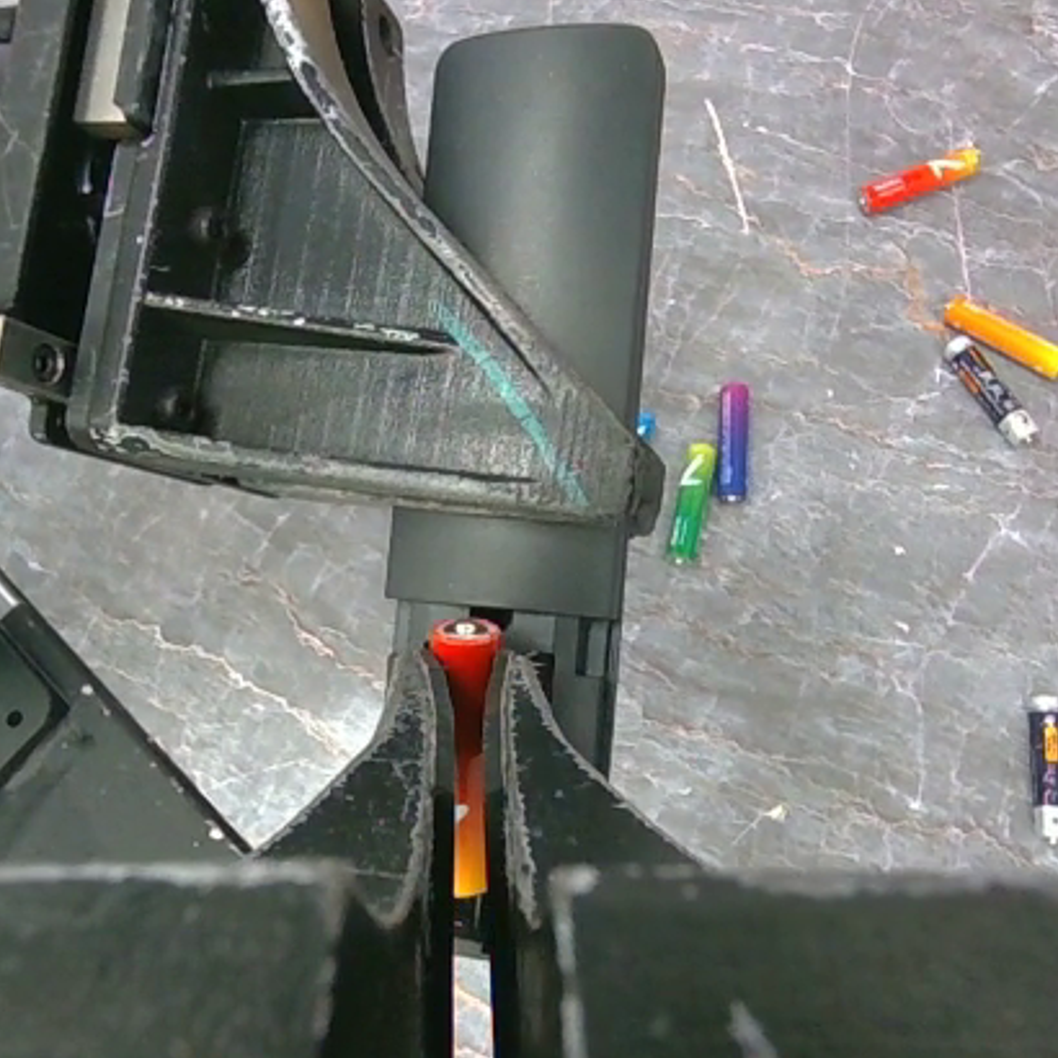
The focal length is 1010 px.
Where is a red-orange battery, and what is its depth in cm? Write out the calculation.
Location: (940, 171)
Edge pixels: (860, 204), (979, 156)
Size in the image = √((979 - 860)² + (204 - 156)²) = 128 px
True size ≈ 4.8 cm
Distance from the camera = focal length · true size / size in the image = 1010 · 4.8 / 128 = 37.9 cm
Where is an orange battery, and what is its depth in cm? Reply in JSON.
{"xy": [1025, 349], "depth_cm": 34.2}
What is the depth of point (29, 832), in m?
0.35
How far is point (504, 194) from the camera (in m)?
0.16
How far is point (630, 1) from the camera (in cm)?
43.9
